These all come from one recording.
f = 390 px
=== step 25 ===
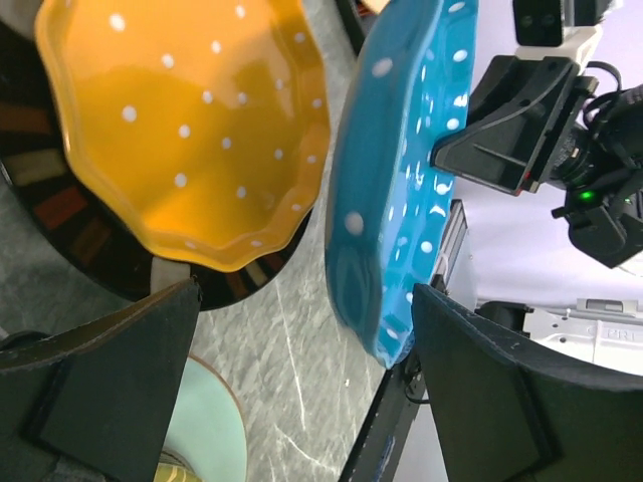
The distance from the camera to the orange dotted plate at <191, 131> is 21.9 centimetres.
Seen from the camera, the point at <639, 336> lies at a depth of 47.7 centimetres.
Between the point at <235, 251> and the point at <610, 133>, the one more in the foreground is the point at <235, 251>.
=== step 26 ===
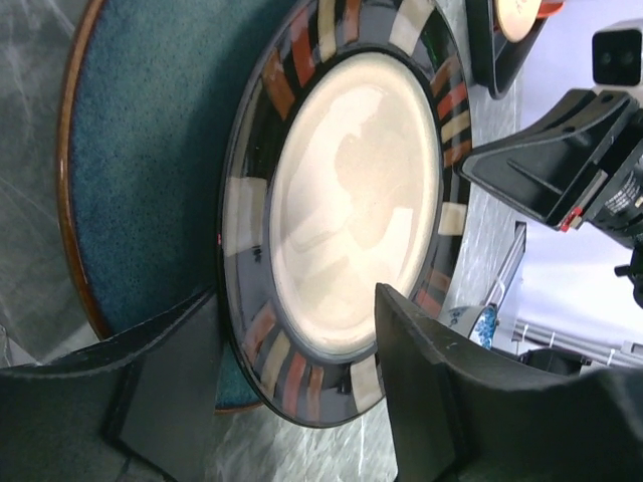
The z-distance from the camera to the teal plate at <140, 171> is 13.2 centimetres.
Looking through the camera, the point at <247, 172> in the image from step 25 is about 25.7 centimetres away.
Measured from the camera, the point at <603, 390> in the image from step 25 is 4.9 centimetres away.
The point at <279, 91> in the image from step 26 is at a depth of 13.9 centimetres.
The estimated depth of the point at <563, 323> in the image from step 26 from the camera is 86.0 centimetres.
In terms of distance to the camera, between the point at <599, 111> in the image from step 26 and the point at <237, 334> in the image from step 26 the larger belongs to the point at <599, 111> in the image from step 26.
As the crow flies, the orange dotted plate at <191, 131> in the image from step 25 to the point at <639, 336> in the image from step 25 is 56.0 centimetres.
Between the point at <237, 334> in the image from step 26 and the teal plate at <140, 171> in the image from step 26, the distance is 6.6 centimetres.
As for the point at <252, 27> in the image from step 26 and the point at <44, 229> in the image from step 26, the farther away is the point at <252, 27> in the image from step 26.
